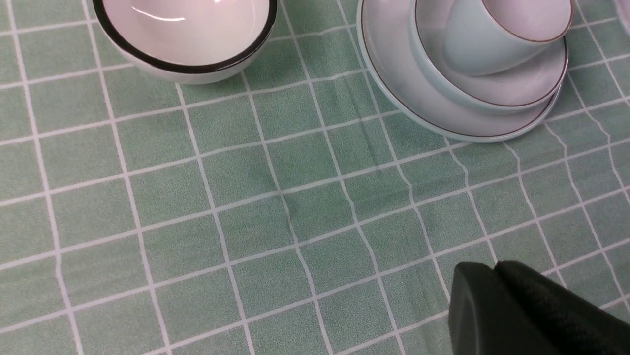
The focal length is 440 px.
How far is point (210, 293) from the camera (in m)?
0.29
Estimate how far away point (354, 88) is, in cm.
35.0
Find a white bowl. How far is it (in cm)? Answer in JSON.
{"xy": [182, 34], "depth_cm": 30.1}
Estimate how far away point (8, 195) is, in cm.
27.7
